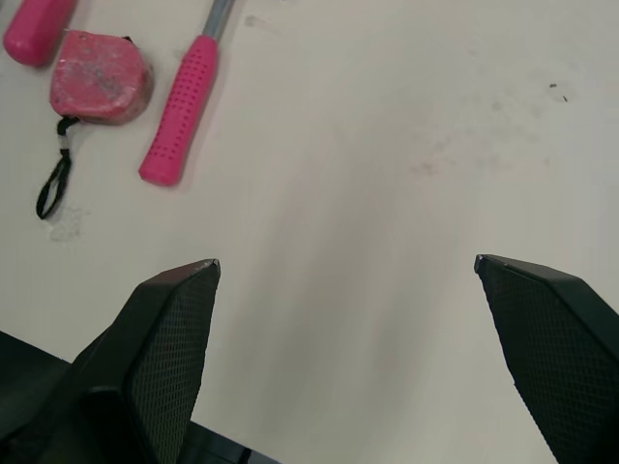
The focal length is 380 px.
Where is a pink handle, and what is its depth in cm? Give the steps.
Location: (162, 166)
Endpoints: (167, 104), (199, 117)
Apparent span = √((199 - 167)² + (117 - 104)²) = 35 px
Real span ≈ 2.1 cm
Distance from the camera = focal length · real span / apparent span = 380 · 2.1 / 35 = 22.8 cm
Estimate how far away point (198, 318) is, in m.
0.08
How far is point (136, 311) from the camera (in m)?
0.07
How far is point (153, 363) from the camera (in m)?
0.06
